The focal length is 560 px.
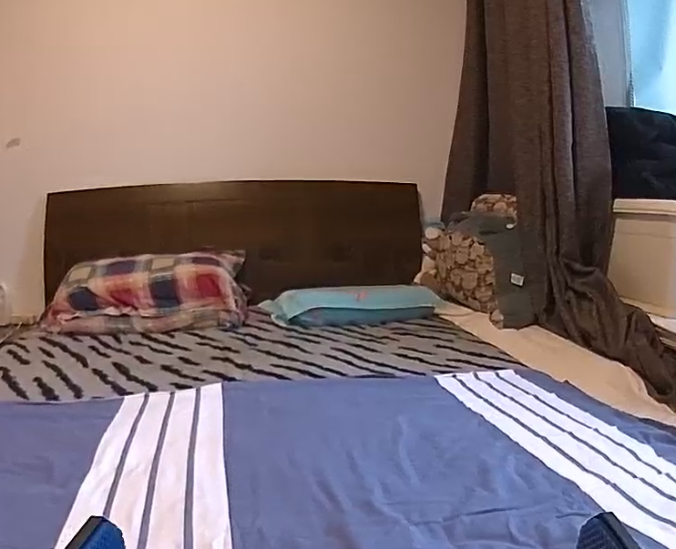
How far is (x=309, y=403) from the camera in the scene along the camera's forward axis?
3.264 ft

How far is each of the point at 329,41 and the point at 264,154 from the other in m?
0.551

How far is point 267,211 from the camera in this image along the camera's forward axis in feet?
7.045

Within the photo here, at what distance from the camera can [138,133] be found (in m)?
2.099

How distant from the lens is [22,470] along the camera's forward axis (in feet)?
2.257

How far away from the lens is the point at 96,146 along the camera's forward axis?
2.074m

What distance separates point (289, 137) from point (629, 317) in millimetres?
1447

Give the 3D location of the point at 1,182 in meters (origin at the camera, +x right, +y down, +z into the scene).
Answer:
(-1.380, -0.433, 2.013)

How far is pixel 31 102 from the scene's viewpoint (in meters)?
2.010

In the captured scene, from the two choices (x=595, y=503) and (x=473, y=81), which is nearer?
(x=595, y=503)

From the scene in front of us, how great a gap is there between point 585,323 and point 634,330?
0.589 feet

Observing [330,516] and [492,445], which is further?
[492,445]

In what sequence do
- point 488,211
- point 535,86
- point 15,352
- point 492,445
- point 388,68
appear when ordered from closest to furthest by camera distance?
1. point 492,445
2. point 15,352
3. point 535,86
4. point 488,211
5. point 388,68

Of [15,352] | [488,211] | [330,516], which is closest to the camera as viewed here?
[330,516]

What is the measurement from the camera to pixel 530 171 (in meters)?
1.718

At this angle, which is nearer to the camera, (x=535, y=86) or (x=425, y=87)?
(x=535, y=86)

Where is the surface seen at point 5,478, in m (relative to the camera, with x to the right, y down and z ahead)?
(-0.476, 0.269, 0.656)

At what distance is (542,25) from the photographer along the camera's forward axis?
1566mm

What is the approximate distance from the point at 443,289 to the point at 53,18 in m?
1.976

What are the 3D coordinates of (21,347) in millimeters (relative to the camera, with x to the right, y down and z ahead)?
(-952, 186, 1489)

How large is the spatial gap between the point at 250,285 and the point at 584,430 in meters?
1.487

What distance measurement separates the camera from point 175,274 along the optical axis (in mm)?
1759

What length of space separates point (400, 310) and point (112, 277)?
3.135 feet
